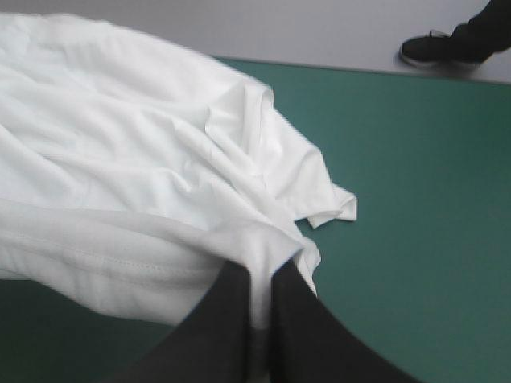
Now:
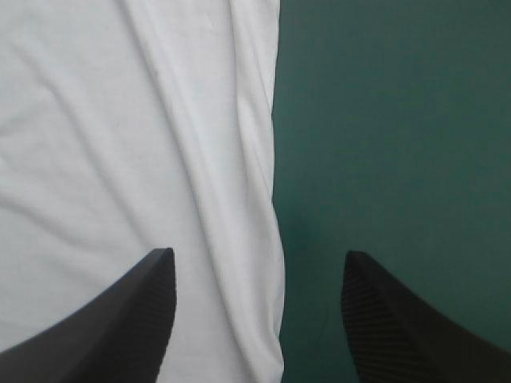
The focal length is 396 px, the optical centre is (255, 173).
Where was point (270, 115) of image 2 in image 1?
out of view
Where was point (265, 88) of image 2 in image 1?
out of view
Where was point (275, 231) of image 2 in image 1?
out of view
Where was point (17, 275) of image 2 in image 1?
out of view
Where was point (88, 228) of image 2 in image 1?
out of view
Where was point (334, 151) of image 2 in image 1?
out of view
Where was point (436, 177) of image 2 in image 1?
out of view
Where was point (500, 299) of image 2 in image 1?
out of view
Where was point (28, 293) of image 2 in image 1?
out of view
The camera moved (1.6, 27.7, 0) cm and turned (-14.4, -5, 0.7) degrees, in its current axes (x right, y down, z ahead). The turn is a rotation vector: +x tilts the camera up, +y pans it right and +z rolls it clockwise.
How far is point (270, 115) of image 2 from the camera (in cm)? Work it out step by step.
Same point in image 1: out of view, so can't triangulate
Estimated depth ≈ 33.0 cm
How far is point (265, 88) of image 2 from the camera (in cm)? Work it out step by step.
Same point in image 1: out of view, so can't triangulate
Estimated depth ≈ 33.4 cm
